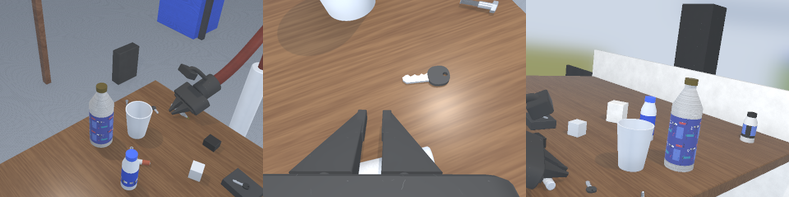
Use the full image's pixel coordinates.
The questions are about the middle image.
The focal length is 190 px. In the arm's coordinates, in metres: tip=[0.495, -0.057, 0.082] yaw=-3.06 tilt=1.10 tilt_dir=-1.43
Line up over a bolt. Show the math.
Bolt: at (481, 4)
Where the gripper would land if lowered vertically: (378, 120)
Gap right in the picture ≈ 0.101 m
Gap up in the picture ≈ 0.115 m
Picture right, in the arm's axes = (cos(yaw), sin(yaw)) = (cos(-3.06), sin(-3.06)) = (-0.997, -0.082)
Picture up, in the arm's axes = (-sin(yaw), cos(yaw)) = (0.082, -0.997)
Move = gap right × picture right + gap up × picture up = 0.101 × (-0.997, -0.082) + 0.115 × (0.082, -0.997) = (-0.091, -0.123) m
New position = tip + move = (0.495, -0.057) + (-0.091, -0.123) = (0.404, -0.180) m
Length of the move = √((-0.091)² + (-0.123)²) = 0.153 m
Lined up before the move (within 0.02 m)? 0.153 ≥ 0.02, so no
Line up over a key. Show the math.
Key: at (430, 76)
Where the gripper would land if lowered vertically: (378, 120)
Gap right in the picture ≈ 0.044 m
Gap up in the picture ≈ 0.037 m
Picture right, in the arm's axes = (cos(yaw), sin(yaw)) = (cos(-3.06), sin(-3.06)) = (-0.997, -0.082)
Picture up, in the arm's axes = (-sin(yaw), cos(yaw)) = (0.082, -0.997)
Move = gap right × picture right + gap up × picture up = 0.044 × (-0.997, -0.082) + 0.037 × (0.082, -0.997) = (-0.041, -0.040) m
New position = tip + move = (0.495, -0.057) + (-0.041, -0.040) = (0.454, -0.097) m
Length of the move = √((-0.041)² + (-0.040)²) = 0.057 m
Lined up before the move (within 0.02 m)? 0.057 ≥ 0.02, so no
